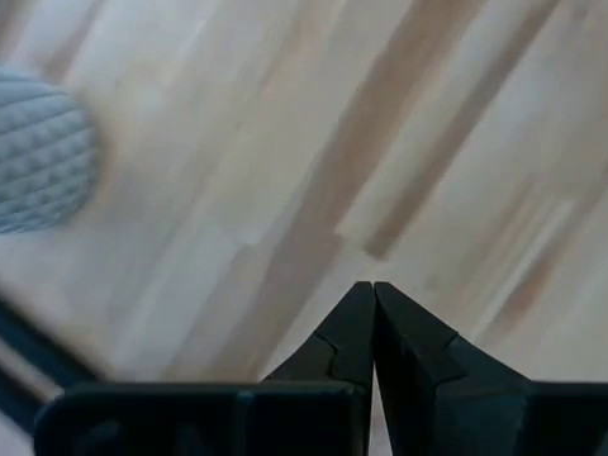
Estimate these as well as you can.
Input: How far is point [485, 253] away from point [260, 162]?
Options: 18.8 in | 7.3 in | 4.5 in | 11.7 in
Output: 7.3 in
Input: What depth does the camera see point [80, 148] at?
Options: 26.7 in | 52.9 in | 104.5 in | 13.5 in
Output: 13.5 in
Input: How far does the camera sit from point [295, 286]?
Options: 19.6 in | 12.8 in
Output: 12.8 in
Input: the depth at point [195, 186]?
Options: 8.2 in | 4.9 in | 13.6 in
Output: 13.6 in
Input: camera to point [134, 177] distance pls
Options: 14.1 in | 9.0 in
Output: 14.1 in
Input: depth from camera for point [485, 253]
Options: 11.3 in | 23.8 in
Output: 11.3 in
